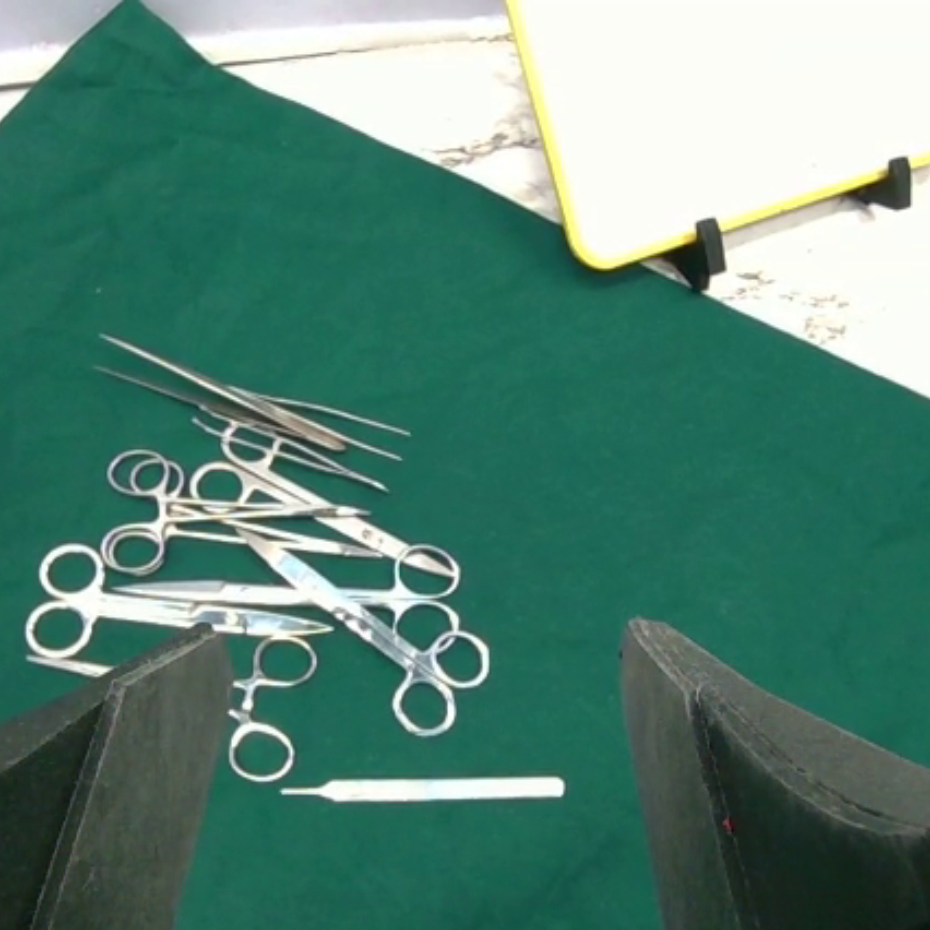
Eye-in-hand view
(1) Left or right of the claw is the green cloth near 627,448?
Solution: Right, no doubt.
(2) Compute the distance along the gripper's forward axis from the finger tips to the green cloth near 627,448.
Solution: 9.7 inches along the approach axis.
